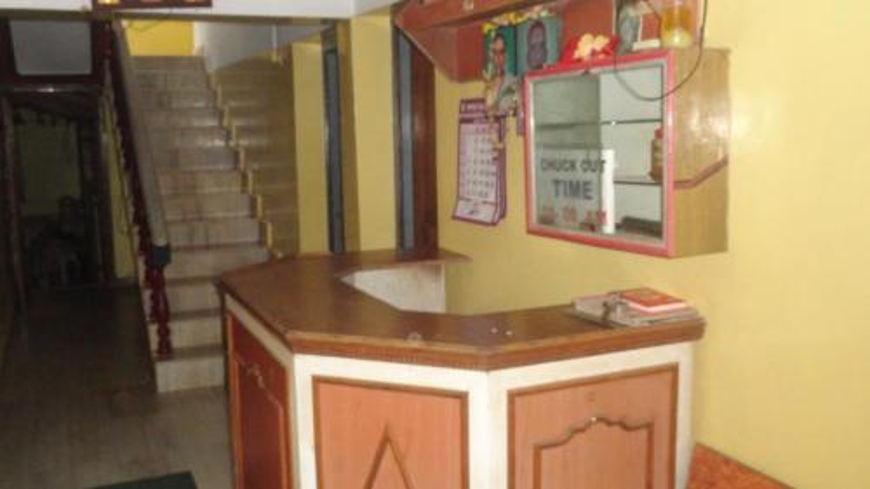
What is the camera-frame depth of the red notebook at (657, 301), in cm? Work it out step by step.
Opposite edges: (617, 291), (685, 307)
Actual size parallel to the image plane ≈ 18.4 cm
Size in the image = sqrt((685 - 617)^2 + (307 - 291)^2) = 70 px
Focal length ≈ 880 px
Depth = focal length * actual size / size in the image = 880 * 18.4 / 70 = 231.3 cm
